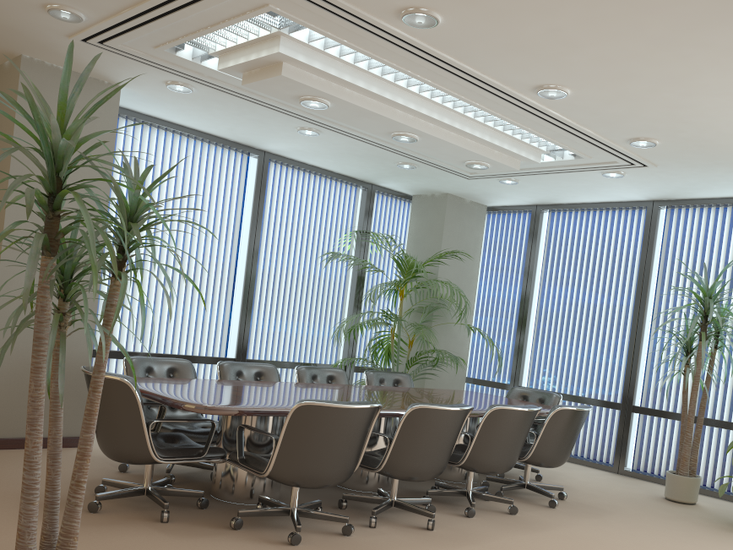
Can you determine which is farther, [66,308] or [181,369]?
[181,369]

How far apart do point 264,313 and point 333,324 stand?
105 centimetres

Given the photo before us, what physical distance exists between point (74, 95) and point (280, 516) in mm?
3232

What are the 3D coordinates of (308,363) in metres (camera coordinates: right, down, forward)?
(-0.68, 1.05, 8.75)

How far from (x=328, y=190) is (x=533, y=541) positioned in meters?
5.25

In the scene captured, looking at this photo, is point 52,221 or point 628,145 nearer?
point 52,221

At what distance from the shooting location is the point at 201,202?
7.85 metres

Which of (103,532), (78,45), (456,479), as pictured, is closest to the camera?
(103,532)

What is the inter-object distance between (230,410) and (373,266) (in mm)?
4375

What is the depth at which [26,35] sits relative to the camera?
5448mm

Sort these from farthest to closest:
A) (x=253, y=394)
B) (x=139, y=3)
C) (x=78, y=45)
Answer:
(x=78, y=45) > (x=253, y=394) > (x=139, y=3)

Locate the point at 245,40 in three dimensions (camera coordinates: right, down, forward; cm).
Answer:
(-78, -151, 502)

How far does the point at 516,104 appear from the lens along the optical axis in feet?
18.1

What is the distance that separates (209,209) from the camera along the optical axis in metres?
7.95

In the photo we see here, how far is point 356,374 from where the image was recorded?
946cm

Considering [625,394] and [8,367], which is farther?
[625,394]

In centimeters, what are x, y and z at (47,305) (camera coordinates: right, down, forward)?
(-99, 10, 234)

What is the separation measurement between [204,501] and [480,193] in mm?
5516

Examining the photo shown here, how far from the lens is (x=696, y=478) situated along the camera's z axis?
6742 millimetres

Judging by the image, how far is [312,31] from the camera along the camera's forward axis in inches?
192

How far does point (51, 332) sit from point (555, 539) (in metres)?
3.87

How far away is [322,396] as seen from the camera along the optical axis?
5425 millimetres

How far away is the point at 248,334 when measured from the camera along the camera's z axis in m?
8.14
